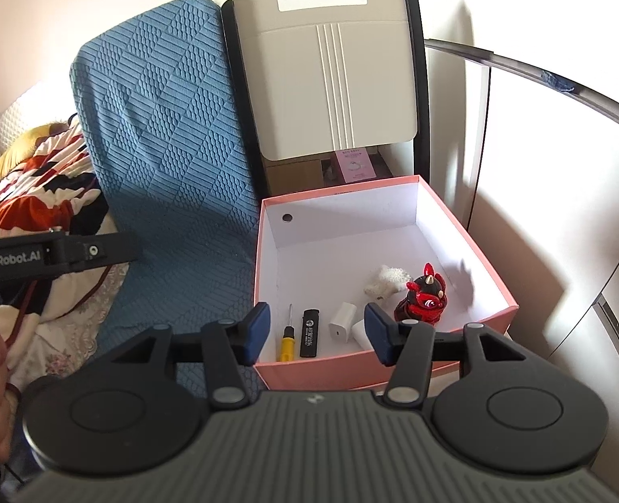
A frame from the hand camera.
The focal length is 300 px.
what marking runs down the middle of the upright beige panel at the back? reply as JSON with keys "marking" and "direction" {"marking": "parallel lines", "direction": "vertical"}
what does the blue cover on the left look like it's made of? quilted fabric
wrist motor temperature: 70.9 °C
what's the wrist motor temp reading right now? The wrist motor temperature is 70.9 °C.
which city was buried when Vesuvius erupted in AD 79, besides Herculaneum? Pompeii
Is the gap between the camera and the yellow-handled screwdriver @ column 287, row 342 smaller than 220 mm? no
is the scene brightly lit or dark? brightly lit
